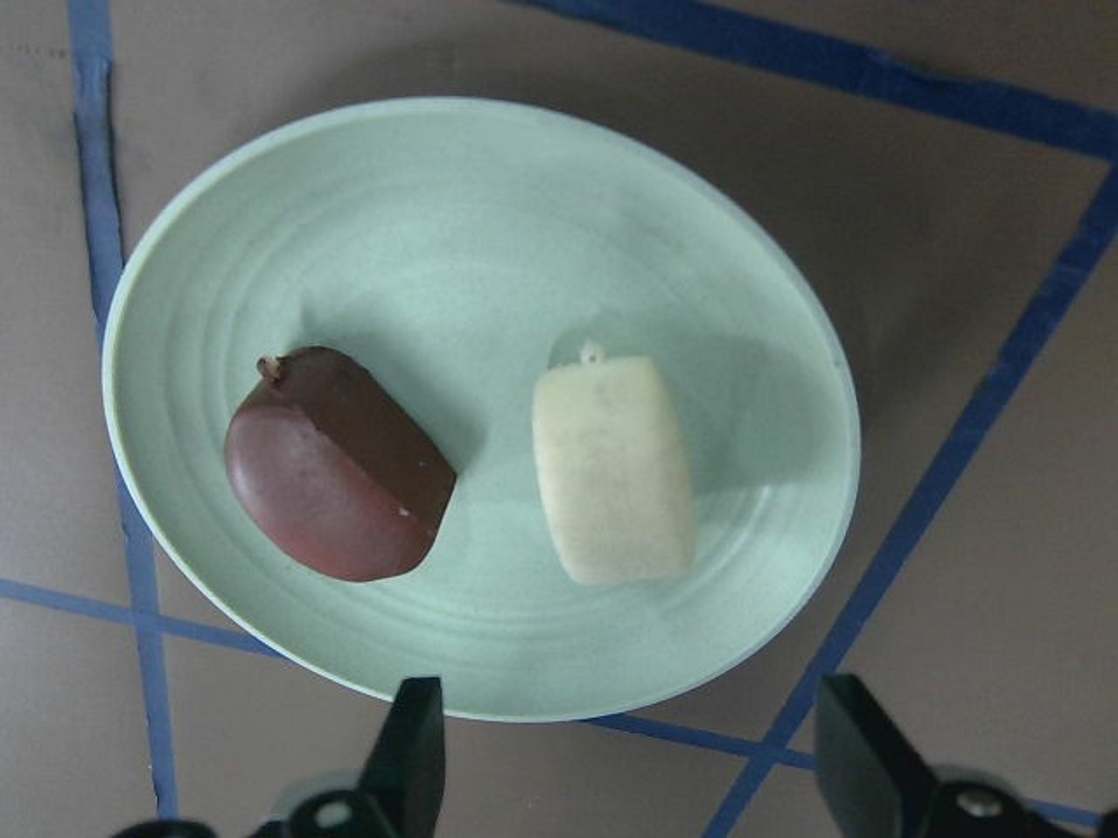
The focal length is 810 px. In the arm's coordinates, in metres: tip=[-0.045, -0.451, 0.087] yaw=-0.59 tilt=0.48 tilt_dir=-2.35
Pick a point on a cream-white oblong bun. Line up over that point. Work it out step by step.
Cream-white oblong bun: pixel (612, 458)
Spot straight below the gripper: (631, 543)
Gap right in the picture: about -0.006 m
Gap up in the picture: about 0.023 m
Picture right, in the arm's axes = (cos(yaw), sin(yaw)) = (cos(-0.59), sin(-0.59)) = (0.831, -0.556)
Picture up, in the arm's axes = (-sin(yaw), cos(yaw)) = (0.556, 0.831)
Move = gap right * picture right + gap up * picture up = -0.006 * (0.831, -0.556) + 0.023 * (0.556, 0.831) = (0.008, 0.022) m
Target = tip + move = (-0.045, -0.451) + (0.008, 0.022) = (-0.037, -0.429) m
Distance to move = sqrt(0.008^2 + 0.022^2) = 0.023 m
Lined up to begin with (within 0.02 m)? 0.023 >= 0.02, so no
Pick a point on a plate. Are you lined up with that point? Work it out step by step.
Plate: pixel (444, 240)
Spot straight below the gripper: (631, 543)
Gap right in the picture: about -0.051 m
Gap up in the picture: about 0.063 m
Picture right, in the arm's axes = (cos(yaw), sin(yaw)) = (cos(-0.59), sin(-0.59)) = (0.831, -0.556)
Picture up, in the arm's axes = (-sin(yaw), cos(yaw)) = (0.556, 0.831)
Move = gap right * picture right + gap up * picture up = -0.051 * (0.831, -0.556) + 0.063 * (0.556, 0.831) = (-0.007, 0.081) m
Target = tip + move = (-0.045, -0.451) + (-0.007, 0.081) = (-0.052, -0.370) m
Distance to move = sqrt((-0.007)^2 + 0.081^2) = 0.081 m
Lined up (within 0.02 m)? 0.081 >= 0.02, so no
